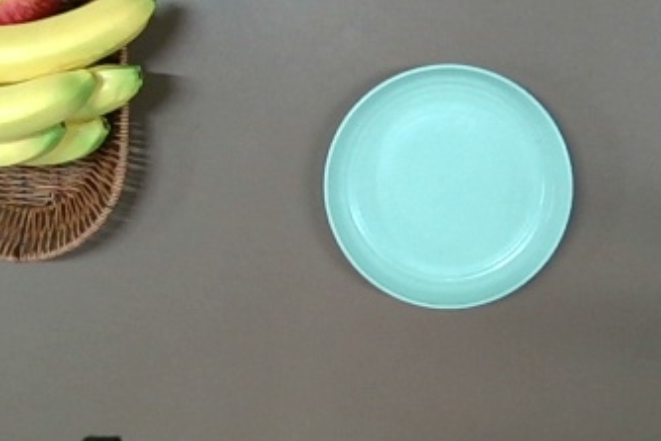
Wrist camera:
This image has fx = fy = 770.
Q: Is the mint-green plate seen at (x=446, y=161) too big across to fit between gripper fingers set to 300 mm?
A) Yes
B) No
A: B) No
Q: Left or right: which way does the mint-green plate seen at (x=446, y=161) travel to reach the brown wicker basket seen at (x=20, y=214) in this shot?
A) right
B) left
A: B) left
